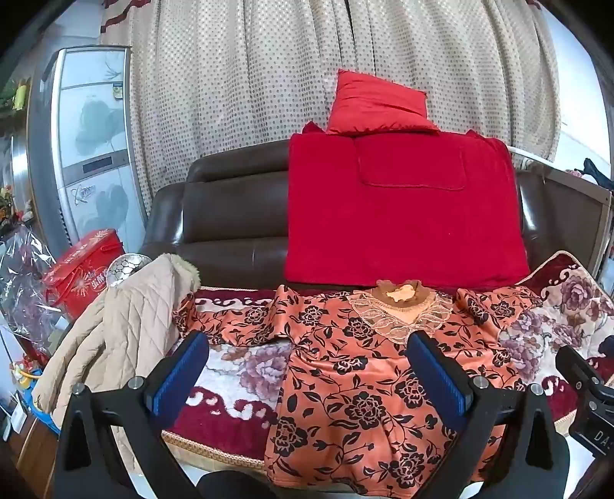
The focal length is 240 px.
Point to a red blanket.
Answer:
(403, 207)

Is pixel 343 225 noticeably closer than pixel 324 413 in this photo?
No

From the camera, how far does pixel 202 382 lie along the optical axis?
0.395 m

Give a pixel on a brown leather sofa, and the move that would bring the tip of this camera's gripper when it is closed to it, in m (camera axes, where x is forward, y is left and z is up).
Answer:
(230, 214), offset (0.676, 0.274, 0.211)

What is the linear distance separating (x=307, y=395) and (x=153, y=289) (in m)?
0.457

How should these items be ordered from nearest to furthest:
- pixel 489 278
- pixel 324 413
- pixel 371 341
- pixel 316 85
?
pixel 324 413, pixel 371 341, pixel 489 278, pixel 316 85

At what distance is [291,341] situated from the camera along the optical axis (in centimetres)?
47.7

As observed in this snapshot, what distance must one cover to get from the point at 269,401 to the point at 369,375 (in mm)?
183

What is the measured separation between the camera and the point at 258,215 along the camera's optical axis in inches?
30.71

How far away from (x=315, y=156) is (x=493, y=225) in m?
0.664

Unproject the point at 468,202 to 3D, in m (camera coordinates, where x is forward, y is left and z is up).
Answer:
(0.627, -0.542, 0.205)

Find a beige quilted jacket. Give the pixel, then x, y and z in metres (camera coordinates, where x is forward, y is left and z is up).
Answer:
(122, 334), at (0.371, 0.390, -0.150)

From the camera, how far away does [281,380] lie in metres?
0.387

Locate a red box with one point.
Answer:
(84,268)

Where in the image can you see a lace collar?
(373, 314)

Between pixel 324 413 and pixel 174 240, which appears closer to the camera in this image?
pixel 324 413

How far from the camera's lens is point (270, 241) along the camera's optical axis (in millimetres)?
754

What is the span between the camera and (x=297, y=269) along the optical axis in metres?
0.704

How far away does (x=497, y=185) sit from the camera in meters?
0.603

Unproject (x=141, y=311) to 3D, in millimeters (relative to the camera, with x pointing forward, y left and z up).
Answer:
(441, 384, -111)

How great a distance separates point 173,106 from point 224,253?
0.817 m

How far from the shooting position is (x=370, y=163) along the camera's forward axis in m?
0.709
